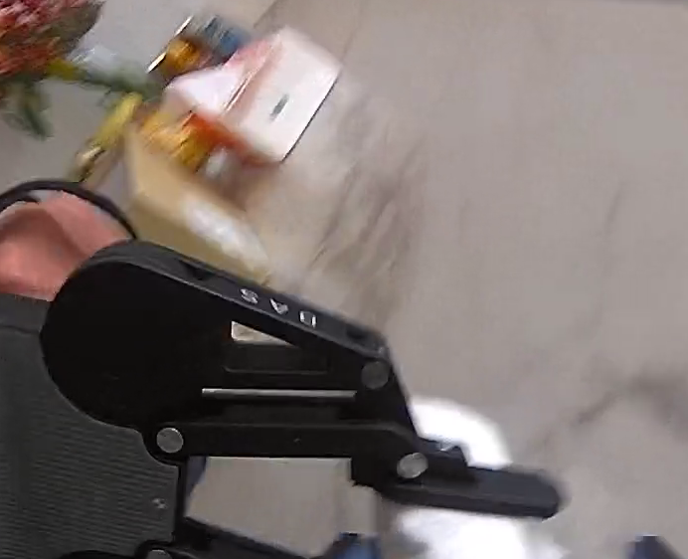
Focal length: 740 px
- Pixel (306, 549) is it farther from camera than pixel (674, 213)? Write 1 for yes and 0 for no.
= 1
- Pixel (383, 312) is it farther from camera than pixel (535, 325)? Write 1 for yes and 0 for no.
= 1
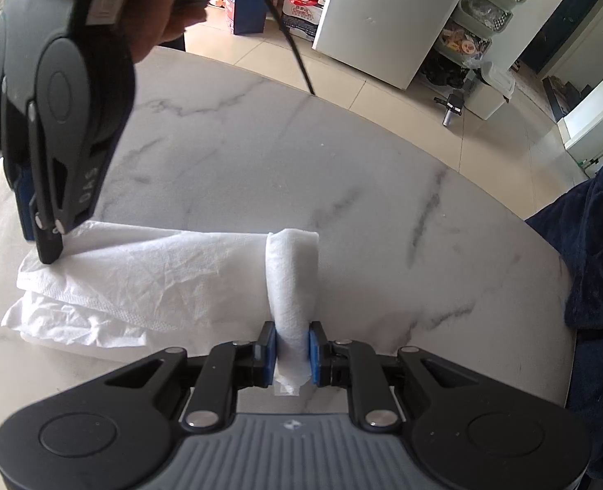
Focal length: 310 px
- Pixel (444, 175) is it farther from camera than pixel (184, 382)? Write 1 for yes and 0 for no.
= 1
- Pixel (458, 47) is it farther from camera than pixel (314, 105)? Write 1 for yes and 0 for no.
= 1
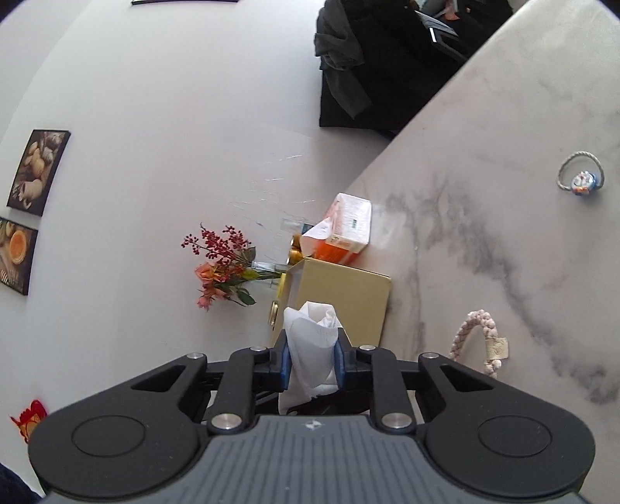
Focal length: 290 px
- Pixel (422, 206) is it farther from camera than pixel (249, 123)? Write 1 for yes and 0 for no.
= 0
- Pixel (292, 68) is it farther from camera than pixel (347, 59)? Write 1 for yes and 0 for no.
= 1
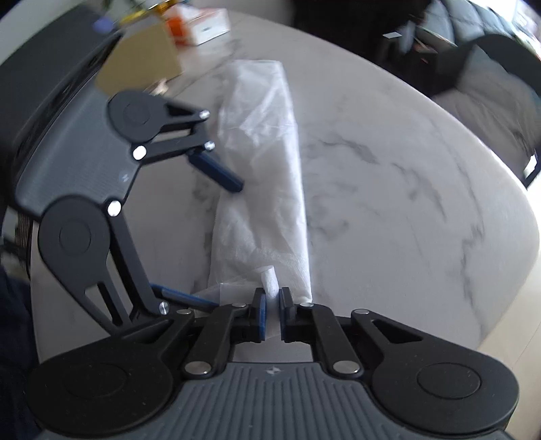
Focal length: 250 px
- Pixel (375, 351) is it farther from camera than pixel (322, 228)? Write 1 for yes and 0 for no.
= 0
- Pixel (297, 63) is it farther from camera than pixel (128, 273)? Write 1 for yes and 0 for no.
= 1
